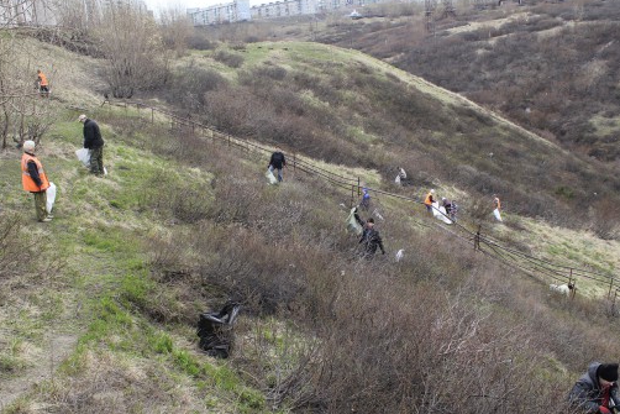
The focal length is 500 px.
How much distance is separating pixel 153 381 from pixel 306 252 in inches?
180

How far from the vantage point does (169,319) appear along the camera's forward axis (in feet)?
23.5

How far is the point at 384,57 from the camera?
210ft

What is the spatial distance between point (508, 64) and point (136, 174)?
51607 mm

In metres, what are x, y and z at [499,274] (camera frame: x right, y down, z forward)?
(5.76, 2.06, 15.08)

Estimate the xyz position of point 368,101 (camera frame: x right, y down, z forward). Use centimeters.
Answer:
(420, -752, 3580)

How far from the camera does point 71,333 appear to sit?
610 cm

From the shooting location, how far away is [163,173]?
13.7 m

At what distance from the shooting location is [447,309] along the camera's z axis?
773cm

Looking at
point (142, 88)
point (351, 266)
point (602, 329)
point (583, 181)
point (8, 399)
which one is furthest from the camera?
point (583, 181)

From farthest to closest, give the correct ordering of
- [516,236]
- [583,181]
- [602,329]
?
1. [583,181]
2. [516,236]
3. [602,329]

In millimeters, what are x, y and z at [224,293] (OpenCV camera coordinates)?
(-1396, 1405, 8100)

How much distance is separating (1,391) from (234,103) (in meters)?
22.3

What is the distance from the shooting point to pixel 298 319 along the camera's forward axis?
25.4 ft

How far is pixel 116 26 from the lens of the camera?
79.0 feet

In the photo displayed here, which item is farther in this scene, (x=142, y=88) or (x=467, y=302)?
(x=142, y=88)

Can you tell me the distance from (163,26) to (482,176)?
27020 millimetres

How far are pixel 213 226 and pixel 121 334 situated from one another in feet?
14.0

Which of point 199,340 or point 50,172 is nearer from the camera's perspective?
point 199,340

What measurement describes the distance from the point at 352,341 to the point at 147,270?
3552 millimetres

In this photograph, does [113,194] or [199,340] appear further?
[113,194]

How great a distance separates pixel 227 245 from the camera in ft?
29.9

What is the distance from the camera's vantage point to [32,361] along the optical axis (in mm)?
5381
